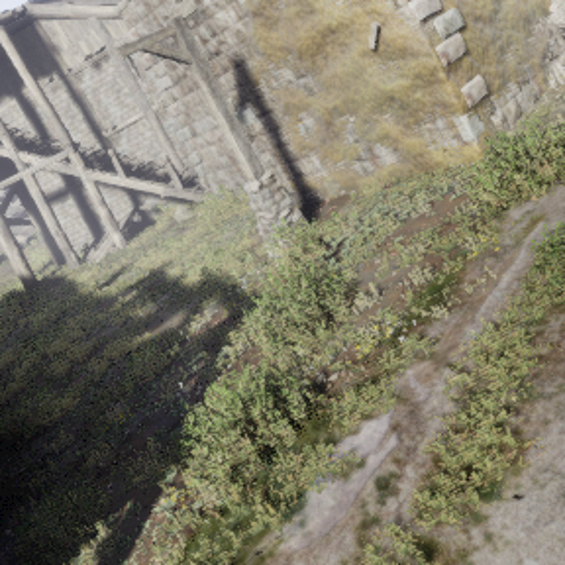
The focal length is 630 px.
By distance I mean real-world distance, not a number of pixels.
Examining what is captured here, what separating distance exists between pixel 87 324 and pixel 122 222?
10.1 metres

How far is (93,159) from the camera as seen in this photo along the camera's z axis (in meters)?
26.1

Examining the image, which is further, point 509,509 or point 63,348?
point 63,348

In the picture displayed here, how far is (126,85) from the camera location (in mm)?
24471

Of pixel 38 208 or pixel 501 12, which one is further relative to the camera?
pixel 38 208

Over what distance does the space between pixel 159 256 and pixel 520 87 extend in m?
11.9

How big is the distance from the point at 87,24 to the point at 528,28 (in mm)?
18466

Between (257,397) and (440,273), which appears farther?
(440,273)

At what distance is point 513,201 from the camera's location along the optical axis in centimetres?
846

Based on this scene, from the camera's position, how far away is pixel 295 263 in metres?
12.3

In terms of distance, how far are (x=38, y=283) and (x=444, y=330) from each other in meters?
23.1

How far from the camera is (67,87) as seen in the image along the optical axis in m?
25.2

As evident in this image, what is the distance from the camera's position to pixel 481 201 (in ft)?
30.4

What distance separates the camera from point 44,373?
14979 mm

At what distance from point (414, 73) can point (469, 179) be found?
2096 mm

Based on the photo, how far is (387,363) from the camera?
7.03 meters

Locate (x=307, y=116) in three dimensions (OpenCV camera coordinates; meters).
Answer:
(0.52, -3.59, 12.99)

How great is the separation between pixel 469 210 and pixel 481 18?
4.02 metres

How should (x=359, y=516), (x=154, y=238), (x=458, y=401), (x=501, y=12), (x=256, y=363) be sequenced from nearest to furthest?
(x=359, y=516) → (x=458, y=401) → (x=256, y=363) → (x=501, y=12) → (x=154, y=238)

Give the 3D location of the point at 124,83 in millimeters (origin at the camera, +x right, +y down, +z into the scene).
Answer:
(-6421, -8145, 24547)

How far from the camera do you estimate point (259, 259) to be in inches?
565

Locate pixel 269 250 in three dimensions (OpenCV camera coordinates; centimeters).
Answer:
(-24, -71, 1218)

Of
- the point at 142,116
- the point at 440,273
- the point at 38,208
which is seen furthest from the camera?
the point at 38,208
